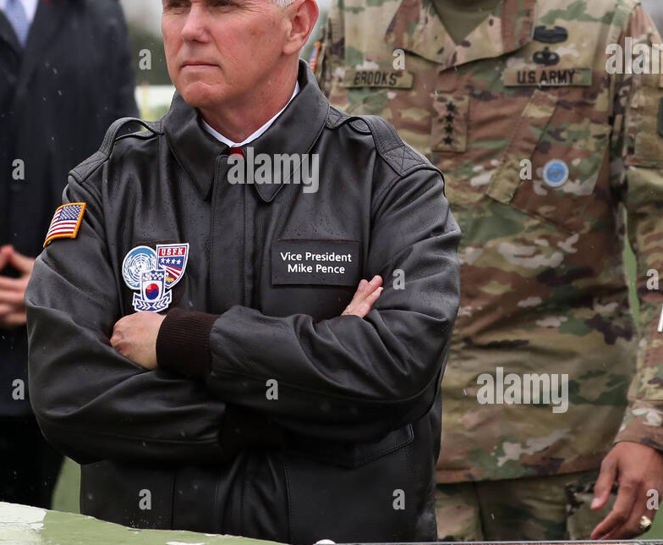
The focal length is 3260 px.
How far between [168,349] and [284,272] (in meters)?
0.24

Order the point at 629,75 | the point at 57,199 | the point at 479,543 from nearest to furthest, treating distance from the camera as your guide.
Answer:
1. the point at 479,543
2. the point at 629,75
3. the point at 57,199

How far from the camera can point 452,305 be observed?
16.1ft

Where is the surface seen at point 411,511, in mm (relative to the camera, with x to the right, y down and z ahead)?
(120, 359, 4909)

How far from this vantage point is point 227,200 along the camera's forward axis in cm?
502

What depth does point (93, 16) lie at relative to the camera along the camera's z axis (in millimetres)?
9258

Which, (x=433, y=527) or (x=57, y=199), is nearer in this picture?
(x=433, y=527)

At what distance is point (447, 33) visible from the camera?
7360 mm

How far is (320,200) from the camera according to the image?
501 centimetres

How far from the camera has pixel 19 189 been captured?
29.2 feet

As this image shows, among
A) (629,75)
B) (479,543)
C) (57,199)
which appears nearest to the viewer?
(479,543)

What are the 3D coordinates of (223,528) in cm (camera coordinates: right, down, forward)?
(-16, 37, 477)

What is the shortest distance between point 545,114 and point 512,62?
180mm

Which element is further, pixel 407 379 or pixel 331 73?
pixel 331 73

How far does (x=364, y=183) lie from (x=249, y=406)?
0.49 meters

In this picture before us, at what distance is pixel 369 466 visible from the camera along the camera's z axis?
4.86 meters

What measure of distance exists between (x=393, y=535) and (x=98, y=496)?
46 centimetres

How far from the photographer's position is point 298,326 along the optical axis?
4.78 m

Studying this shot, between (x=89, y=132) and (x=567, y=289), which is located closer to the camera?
(x=567, y=289)

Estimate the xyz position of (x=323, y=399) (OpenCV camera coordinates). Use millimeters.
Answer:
(-12, 184, 4708)

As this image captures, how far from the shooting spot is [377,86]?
7.49 meters

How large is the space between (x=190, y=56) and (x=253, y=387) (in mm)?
563

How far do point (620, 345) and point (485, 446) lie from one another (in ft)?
1.23
